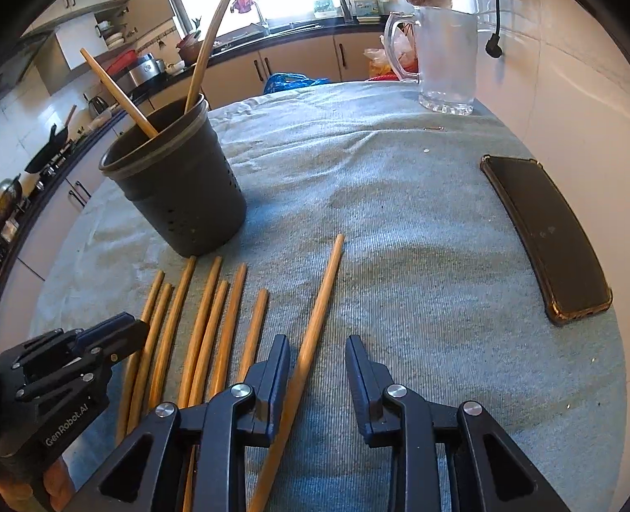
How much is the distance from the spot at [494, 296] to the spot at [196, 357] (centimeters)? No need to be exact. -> 19
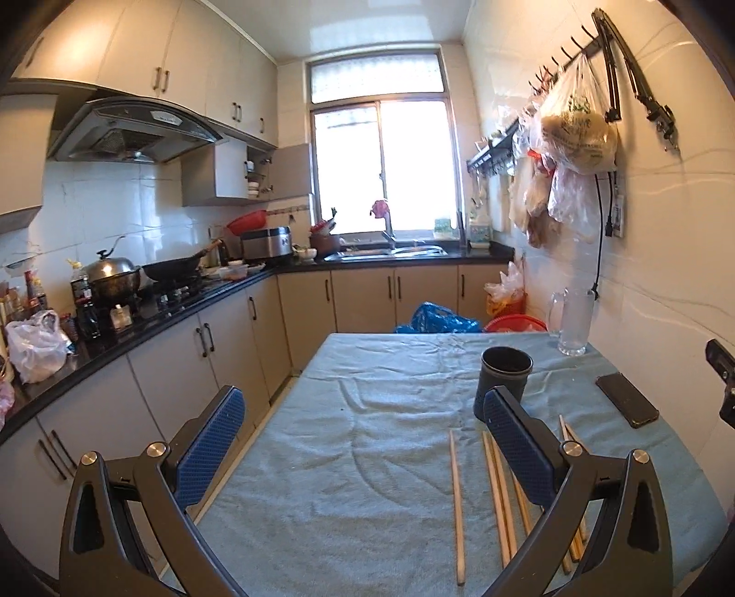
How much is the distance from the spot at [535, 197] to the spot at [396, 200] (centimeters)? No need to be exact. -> 132
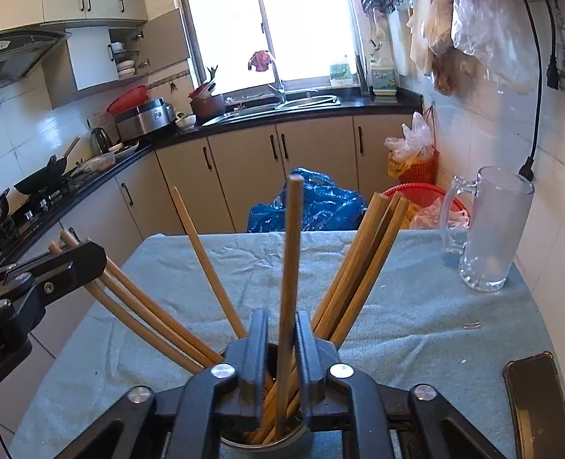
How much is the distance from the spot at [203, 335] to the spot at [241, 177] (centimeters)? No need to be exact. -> 121
